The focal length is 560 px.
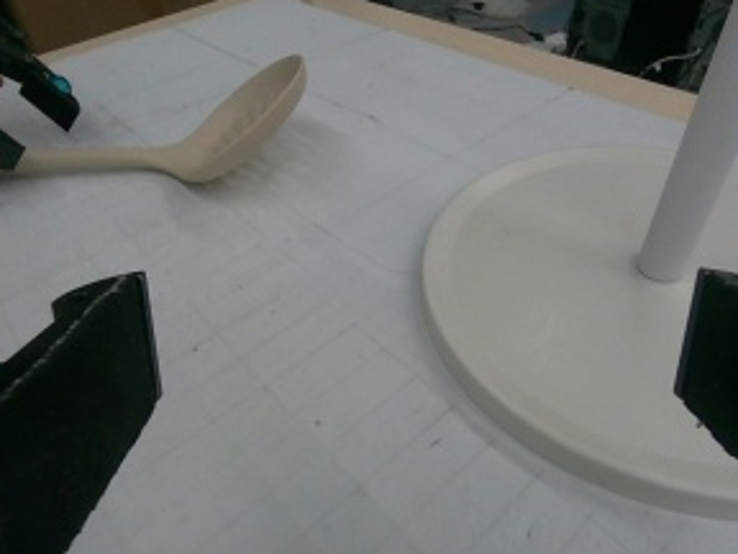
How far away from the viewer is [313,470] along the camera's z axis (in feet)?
0.653

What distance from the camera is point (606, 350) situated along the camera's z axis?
8.43 inches

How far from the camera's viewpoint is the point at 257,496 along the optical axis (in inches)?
7.60

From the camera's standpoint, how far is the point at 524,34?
219.7 cm

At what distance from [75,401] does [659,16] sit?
1.784m

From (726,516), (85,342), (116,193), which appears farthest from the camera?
(116,193)

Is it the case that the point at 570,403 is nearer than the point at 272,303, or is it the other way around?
the point at 570,403

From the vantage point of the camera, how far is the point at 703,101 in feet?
0.635

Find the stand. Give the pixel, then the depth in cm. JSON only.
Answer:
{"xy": [582, 296], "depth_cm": 23.5}

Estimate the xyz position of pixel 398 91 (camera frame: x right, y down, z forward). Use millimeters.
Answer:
(22, -142, 423)

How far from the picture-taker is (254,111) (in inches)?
14.55

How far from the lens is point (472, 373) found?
8.29 inches

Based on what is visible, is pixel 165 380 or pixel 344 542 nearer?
pixel 344 542

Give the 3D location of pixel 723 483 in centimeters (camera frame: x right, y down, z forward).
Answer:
(10.8, 6.3, 17.2)

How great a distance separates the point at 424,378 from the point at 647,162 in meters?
0.181

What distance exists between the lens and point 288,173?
34.6 centimetres

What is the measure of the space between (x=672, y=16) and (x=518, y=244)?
161.7 cm

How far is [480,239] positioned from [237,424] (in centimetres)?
13.8
